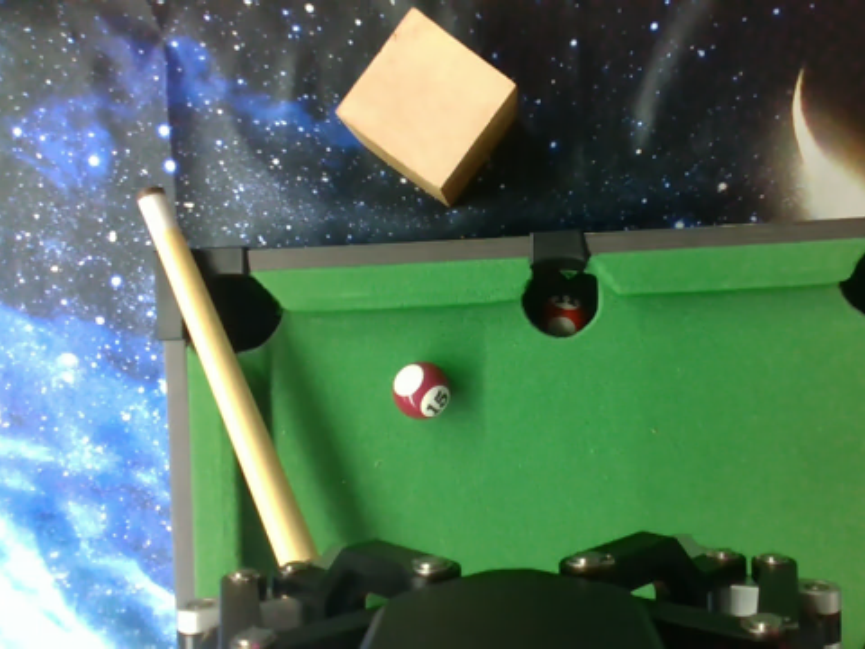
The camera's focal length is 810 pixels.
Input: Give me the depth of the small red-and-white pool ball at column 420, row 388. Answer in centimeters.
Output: Estimated at 33.8 cm.
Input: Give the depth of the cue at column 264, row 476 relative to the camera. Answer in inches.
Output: It's roughly 12.9 in from the lens.
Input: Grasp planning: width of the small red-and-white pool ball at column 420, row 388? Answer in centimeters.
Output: About 2.3 cm, judging by the image.
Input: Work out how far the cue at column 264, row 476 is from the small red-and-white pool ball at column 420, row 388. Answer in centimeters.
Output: Approximately 7.1 cm.
